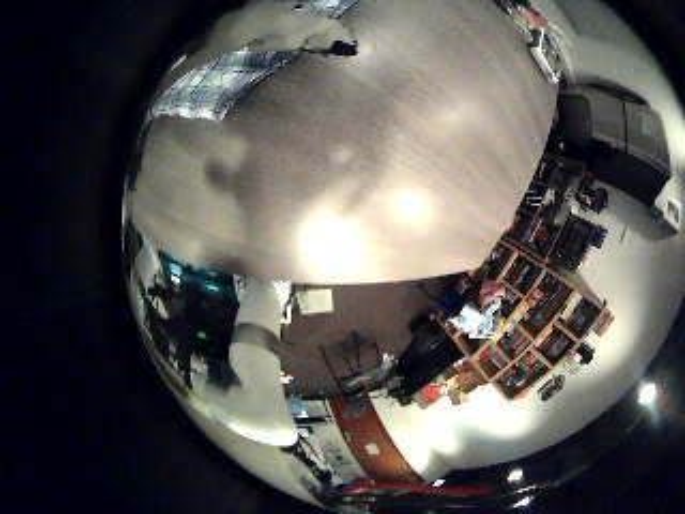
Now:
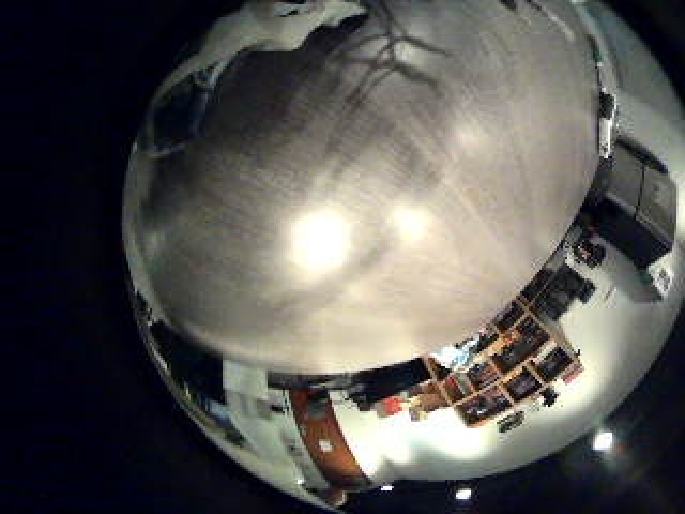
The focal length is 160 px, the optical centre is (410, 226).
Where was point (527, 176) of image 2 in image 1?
[433, 82]
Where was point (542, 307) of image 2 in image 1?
[558, 260]
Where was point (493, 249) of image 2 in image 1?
[430, 132]
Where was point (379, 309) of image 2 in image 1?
[356, 170]
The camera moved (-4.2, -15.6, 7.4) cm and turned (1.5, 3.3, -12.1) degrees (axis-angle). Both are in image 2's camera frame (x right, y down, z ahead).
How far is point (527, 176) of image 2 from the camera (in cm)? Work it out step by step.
In image 1: (433, 82)
Lens distortion: too large to triangulate
Estimated depth ≈ 12.6 cm
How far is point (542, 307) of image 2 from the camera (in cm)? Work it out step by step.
In image 1: (558, 260)
Lens distortion: too large to triangulate
Estimated depth ≈ 134.3 cm
